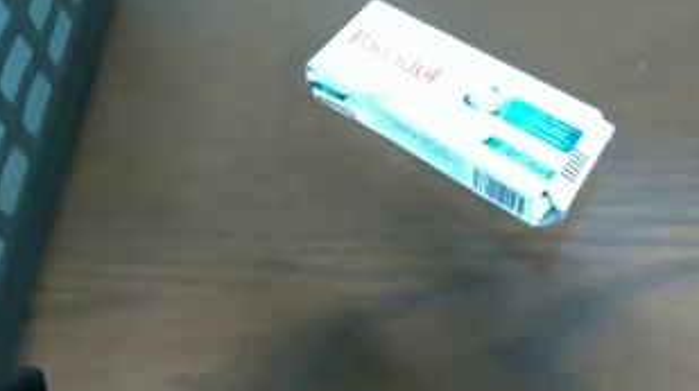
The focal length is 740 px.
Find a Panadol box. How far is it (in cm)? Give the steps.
Location: (478, 116)
Opposite edges: (337, 36), (585, 180)
Size in the image = √((585 - 337)² + (180 - 36)²) = 287 px
Real size ≈ 12.8 cm
Distance from the camera = focal length × real size / size in the image = 740 × 12.8 / 287 = 33.0 cm
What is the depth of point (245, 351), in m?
0.285
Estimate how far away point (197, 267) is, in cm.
30.5
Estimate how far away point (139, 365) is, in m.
0.285
